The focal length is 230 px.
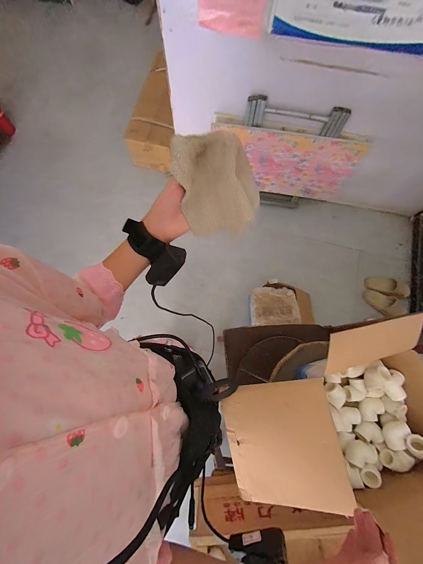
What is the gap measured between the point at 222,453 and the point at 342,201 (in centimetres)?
144.4

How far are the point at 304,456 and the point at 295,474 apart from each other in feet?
0.131

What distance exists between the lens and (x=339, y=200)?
1387mm

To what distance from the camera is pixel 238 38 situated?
80.1 centimetres

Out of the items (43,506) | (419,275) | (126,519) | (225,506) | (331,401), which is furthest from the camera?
(419,275)

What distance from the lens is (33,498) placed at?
0.127m

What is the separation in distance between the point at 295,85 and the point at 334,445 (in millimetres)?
1099

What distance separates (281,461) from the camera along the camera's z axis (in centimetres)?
44.7

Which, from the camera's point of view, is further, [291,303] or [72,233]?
[72,233]

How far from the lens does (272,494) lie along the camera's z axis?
1.465 ft

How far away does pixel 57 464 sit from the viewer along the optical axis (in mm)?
141

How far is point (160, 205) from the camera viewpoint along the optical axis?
0.323m

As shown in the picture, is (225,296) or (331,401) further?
(225,296)

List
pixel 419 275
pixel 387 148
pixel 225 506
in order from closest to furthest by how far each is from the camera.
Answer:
pixel 225 506 → pixel 387 148 → pixel 419 275

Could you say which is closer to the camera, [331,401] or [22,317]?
[22,317]

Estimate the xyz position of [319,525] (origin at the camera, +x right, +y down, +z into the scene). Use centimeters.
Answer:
(24.1, 54.8, 50.8)

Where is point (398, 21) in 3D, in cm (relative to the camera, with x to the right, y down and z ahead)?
(50.8, -70.6, 68.9)

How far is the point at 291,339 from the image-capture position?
825mm

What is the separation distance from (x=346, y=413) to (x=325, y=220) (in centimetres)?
115.9

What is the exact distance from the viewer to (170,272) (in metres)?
0.343

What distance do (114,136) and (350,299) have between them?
1620 millimetres

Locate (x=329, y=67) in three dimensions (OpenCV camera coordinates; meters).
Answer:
(0.384, -0.703, 0.817)

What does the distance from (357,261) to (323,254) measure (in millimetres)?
201
